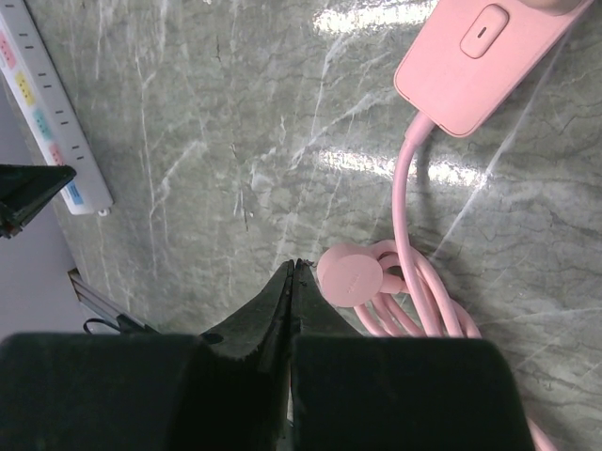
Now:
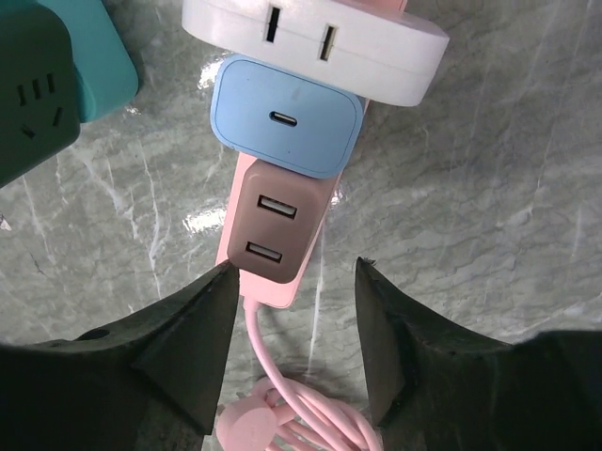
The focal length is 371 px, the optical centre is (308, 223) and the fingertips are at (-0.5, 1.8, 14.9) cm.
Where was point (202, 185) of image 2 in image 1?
out of view
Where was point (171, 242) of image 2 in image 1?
[355, 45]
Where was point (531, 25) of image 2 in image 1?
out of view
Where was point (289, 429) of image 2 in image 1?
[385, 305]
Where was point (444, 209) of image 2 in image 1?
out of view
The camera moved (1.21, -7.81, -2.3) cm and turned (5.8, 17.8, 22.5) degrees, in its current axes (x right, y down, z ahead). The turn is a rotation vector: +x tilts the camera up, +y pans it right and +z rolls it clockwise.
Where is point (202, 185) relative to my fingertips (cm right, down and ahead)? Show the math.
Same point in image 1: out of view, so can't triangulate
Depth ≈ 20.0 cm
Right of the camera = (x - centre x) × depth / focal length = (202 - 308) × 20.0 / 371 = -5.7 cm
Down from the camera = (y - centre y) × depth / focal length = (185 - 223) × 20.0 / 371 = -2.0 cm
Offset = (right, down, depth) - fingertips = (-5.7, -2.0, 20.0) - (-0.5, 1.8, 14.9) = (-5.2, -3.8, 5.1) cm
Would closing now pinch that exact spot? no
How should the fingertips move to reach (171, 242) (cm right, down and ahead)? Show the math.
Same point in image 1: (355, 45)
Lens distortion: small
With the camera's turn undone = (355, 45) rotated by (-5.8, -17.8, -22.5) degrees = (177, 101)
Parallax in y = 101 - 242 = -141 px
Pixels from centre = 101 - 223 = -122 px
Depth = (focal length × move down - pixels from centre × move ahead) / parallax = (371 × (-7.81) - (-122) × (-2.3)) / (-141) = (-2897.51 - 280.6) / (-141) = -3178.11 / (-141) = 22.5 cm
Right of the camera = (x - centre x) × depth / focal length = (171 - 308) × 22.5 / 371 = -8.3 cm
Down from the camera = (y - centre y) × depth / focal length = (242 - 223) × 22.5 / 371 = 1.2 cm
Offset = (right, down, depth) - fingertips = (-8.3, 1.2, 22.5) - (-0.5, 1.8, 14.9) = (-7.8, -0.6, 7.6) cm
Would closing now pinch that exact spot? no
